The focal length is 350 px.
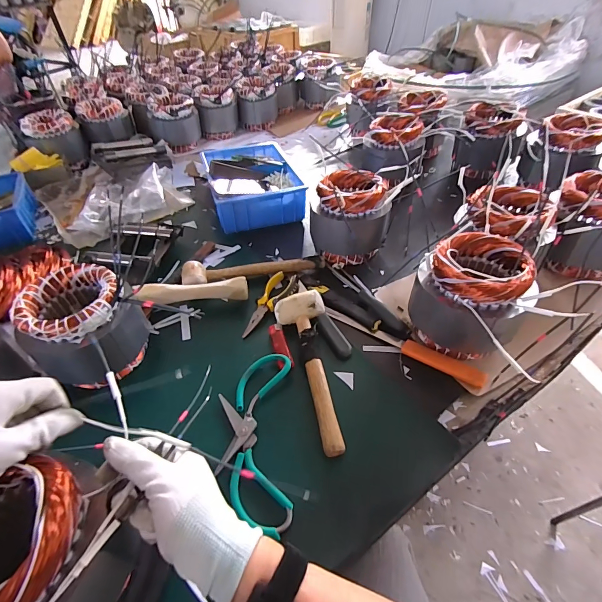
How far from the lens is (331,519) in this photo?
14.30 inches

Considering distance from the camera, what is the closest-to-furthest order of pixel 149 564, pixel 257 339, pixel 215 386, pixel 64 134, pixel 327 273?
pixel 149 564, pixel 215 386, pixel 257 339, pixel 327 273, pixel 64 134

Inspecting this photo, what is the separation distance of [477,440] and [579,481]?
1016 millimetres

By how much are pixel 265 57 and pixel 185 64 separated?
0.328 meters

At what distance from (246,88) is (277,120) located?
0.167m

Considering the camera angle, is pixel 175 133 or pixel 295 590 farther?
pixel 175 133

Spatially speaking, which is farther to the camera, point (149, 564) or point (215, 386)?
point (215, 386)

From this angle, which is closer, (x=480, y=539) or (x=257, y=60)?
(x=480, y=539)

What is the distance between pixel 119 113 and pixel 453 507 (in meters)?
1.563

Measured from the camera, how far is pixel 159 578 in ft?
1.106

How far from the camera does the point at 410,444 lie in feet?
1.426

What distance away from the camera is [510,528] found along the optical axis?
1.007 meters

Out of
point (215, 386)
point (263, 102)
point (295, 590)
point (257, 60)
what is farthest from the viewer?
point (257, 60)

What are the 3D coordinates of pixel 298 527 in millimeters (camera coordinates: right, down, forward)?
(-3, 242, 364)

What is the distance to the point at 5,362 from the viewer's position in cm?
45.9

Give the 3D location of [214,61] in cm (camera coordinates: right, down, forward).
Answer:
(-34.1, -93.6, 141.9)

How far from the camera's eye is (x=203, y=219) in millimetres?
866

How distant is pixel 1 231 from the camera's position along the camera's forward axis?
750mm

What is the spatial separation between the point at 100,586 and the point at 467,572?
1037mm

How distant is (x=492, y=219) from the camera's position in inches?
22.13

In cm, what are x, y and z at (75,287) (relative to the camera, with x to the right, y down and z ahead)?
(-33.4, -1.9, 51.4)

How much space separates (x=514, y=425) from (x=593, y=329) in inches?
33.67

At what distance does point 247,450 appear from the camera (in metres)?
0.423
